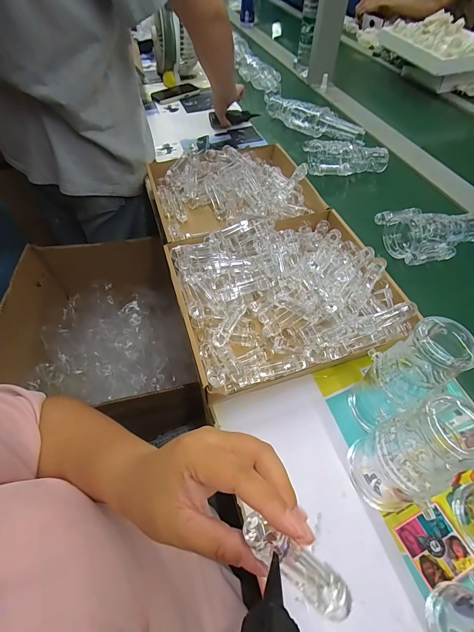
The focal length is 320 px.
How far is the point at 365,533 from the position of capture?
34.1 cm

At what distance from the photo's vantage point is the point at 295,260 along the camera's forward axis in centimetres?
51.1

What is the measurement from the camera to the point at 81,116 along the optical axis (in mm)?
588

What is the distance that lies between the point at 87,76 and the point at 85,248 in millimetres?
342

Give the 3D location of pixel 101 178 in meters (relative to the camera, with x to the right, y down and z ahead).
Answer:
(-0.298, -0.301, 0.695)

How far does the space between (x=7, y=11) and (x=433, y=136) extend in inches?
51.62

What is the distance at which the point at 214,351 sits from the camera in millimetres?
455

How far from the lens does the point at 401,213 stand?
1.989 ft

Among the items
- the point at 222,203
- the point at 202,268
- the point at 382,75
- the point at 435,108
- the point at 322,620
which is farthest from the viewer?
the point at 382,75

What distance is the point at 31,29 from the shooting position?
52.9 centimetres

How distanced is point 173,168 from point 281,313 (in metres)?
0.424

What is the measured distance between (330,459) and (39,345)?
2.219ft

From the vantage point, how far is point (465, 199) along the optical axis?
72.2 centimetres

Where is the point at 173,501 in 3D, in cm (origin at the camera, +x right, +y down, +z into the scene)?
(-3.9, 11.4, 19.6)

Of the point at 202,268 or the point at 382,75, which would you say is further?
the point at 382,75

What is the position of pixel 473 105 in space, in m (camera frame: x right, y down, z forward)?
(0.788, -0.700, 1.055)

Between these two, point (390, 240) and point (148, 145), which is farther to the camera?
point (148, 145)

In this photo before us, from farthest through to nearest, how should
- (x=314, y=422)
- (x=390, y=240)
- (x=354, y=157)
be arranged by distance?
(x=354, y=157) > (x=390, y=240) > (x=314, y=422)

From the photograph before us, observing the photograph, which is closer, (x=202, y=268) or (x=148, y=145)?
(x=202, y=268)

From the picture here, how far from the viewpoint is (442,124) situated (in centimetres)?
114.8

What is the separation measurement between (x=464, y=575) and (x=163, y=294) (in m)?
0.814

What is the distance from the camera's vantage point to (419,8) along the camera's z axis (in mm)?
1510

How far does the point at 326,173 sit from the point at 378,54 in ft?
3.556
